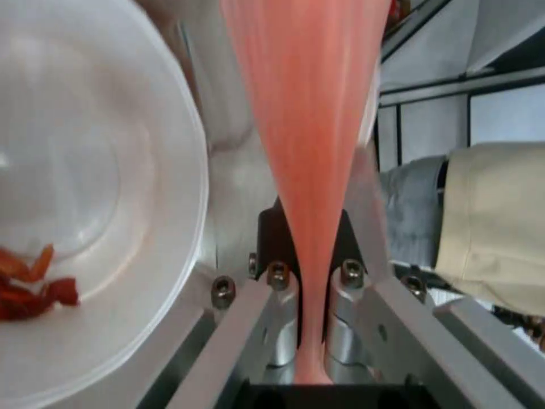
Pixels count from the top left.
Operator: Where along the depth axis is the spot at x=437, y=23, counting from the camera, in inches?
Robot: About 79.4 inches.
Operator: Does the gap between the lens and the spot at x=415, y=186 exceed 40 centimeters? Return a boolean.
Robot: True
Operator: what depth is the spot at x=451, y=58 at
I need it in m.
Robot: About 2.015 meters.
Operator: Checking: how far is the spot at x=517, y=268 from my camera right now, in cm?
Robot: About 58.4 centimeters.
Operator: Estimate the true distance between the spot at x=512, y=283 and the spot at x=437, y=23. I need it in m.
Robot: About 1.942 meters.
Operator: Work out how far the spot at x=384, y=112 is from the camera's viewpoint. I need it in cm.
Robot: About 231.0 centimeters.
